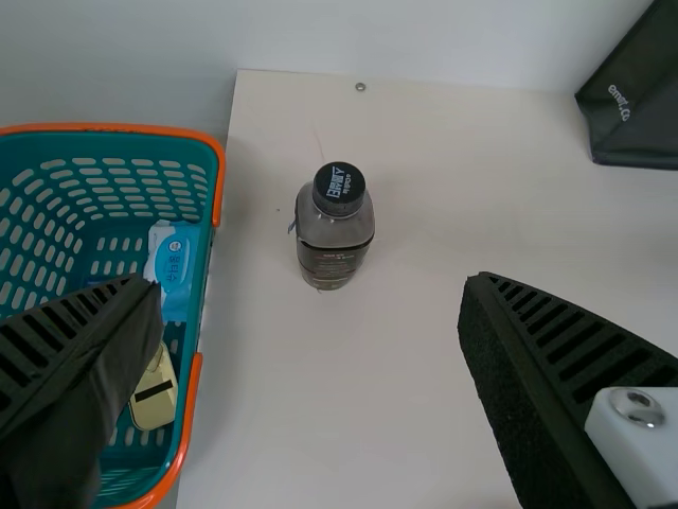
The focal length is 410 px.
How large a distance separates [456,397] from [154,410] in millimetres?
335

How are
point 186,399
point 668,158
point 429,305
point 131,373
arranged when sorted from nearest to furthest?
point 131,373, point 186,399, point 429,305, point 668,158

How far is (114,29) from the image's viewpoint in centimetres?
50.9

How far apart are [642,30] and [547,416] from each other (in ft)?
1.946

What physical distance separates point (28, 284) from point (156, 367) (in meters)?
0.179

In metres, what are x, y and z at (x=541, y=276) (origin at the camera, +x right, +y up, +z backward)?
(0.235, -0.033, -0.477)

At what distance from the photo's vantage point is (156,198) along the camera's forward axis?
559mm

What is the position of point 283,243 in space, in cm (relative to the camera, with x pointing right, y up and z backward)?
(-6.3, 0.5, -46.8)

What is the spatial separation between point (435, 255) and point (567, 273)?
0.157m

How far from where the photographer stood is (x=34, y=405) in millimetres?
68

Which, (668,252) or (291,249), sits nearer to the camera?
(291,249)

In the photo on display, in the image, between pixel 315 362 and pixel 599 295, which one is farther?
pixel 599 295

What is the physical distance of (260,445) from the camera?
1.257ft

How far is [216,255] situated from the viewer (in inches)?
17.96

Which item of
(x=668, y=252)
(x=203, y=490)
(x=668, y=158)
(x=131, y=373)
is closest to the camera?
(x=131, y=373)

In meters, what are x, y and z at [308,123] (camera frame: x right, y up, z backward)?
(-0.040, 0.162, -0.539)

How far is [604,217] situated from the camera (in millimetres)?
517

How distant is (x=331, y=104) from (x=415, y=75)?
0.423 feet

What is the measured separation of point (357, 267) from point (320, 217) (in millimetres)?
95

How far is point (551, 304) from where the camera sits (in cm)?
9.4

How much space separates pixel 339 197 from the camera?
0.303m

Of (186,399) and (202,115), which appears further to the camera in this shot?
(202,115)

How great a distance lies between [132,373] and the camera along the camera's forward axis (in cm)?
9.7
